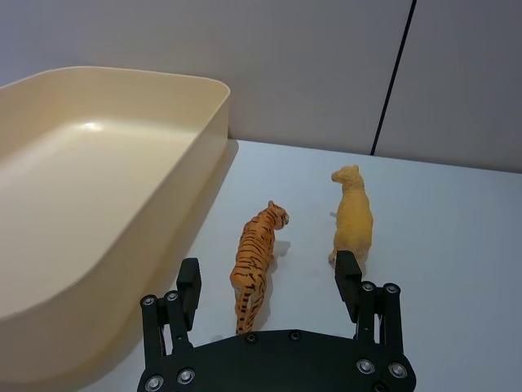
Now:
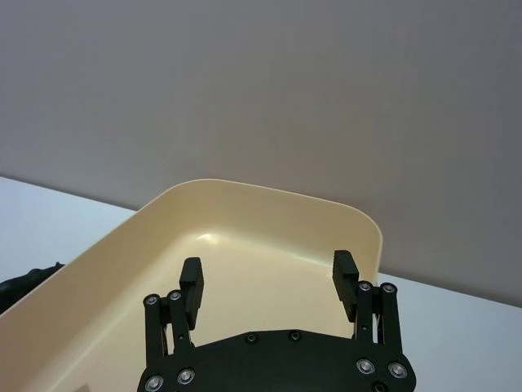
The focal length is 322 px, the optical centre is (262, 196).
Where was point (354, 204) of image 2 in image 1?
[209, 78]
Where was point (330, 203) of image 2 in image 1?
[189, 77]
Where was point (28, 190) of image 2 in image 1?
out of view
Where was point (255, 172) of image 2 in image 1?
[124, 57]
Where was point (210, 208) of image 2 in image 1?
[88, 97]
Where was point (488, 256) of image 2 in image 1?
[310, 111]
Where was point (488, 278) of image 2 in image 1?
[313, 130]
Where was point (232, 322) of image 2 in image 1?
[111, 176]
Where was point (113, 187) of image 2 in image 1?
out of view
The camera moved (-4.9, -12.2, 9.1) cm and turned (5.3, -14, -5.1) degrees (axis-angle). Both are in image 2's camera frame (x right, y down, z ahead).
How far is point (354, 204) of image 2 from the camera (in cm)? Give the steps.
Match in image 1: (209, 78)
Lens distortion: small
Corrected for the turn = (209, 78) rotated by (-5.3, 14, 5.1) degrees = (298, 111)
Parallax in y = 111 − 204 = -93 px
Pixels from centre = 111 − 196 = -85 px
Depth = (focal length × move down − pixels from centre × move ahead) / parallax = (322 × (-12.2) − (-85) × 9.1) / (-93) = (-3928.4 − (-773.5)) / (-93) = -3154.9 / (-93) = 33.9 cm
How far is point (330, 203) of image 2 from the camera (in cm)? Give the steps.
Match in image 1: (189, 77)
Lens distortion: small
Corrected for the turn = (189, 77) rotated by (-5.3, 14, 5.1) degrees = (279, 110)
Parallax in y = 110 − 203 = -93 px
Pixels from centre = 110 − 196 = -86 px
Depth = (focal length × move down − pixels from centre × move ahead) / parallax = (322 × (-12.2) − (-86) × 9.1) / (-93) = (-3928.4 − (-782.6)) / (-93) = -3145.8 / (-93) = 33.8 cm
